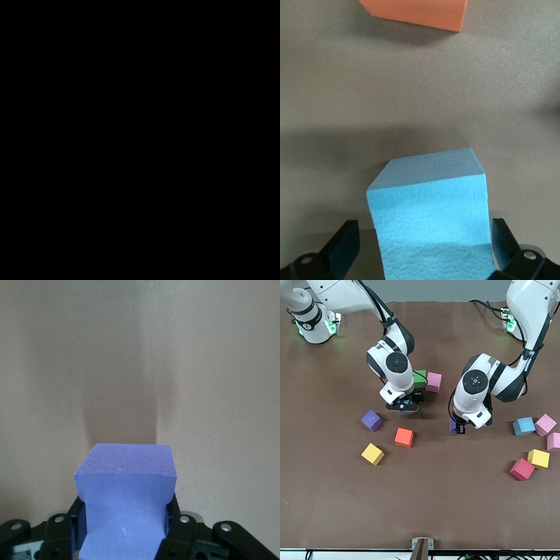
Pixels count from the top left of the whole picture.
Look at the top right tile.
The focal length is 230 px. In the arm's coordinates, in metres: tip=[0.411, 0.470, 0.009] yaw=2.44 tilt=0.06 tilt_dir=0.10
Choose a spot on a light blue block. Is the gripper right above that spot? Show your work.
Light blue block: at (430, 216)
Spot straight below the gripper: (425, 223)
Gap right in the image ≈ 0.008 m
Gap up in the image ≈ 0.031 m
Image right, in the arm's axes = (cos(yaw), sin(yaw)) = (cos(2.44), sin(2.44)) = (-0.764, 0.645)
Image up, in the arm's axes = (-sin(yaw), cos(yaw)) = (-0.645, -0.764)
Move = gap right × image right + gap up × image up = 0.008 × (-0.764, 0.645) + 0.031 × (-0.645, -0.764) = (-0.026, -0.019) m
New position = tip + move = (0.411, 0.470) + (-0.026, -0.019) = (0.385, 0.451) m
Distance to move = √((-0.026)² + (-0.019)²) = 0.032 m
Lined up (within 0.02 m)? 0.032 ≥ 0.02, so no
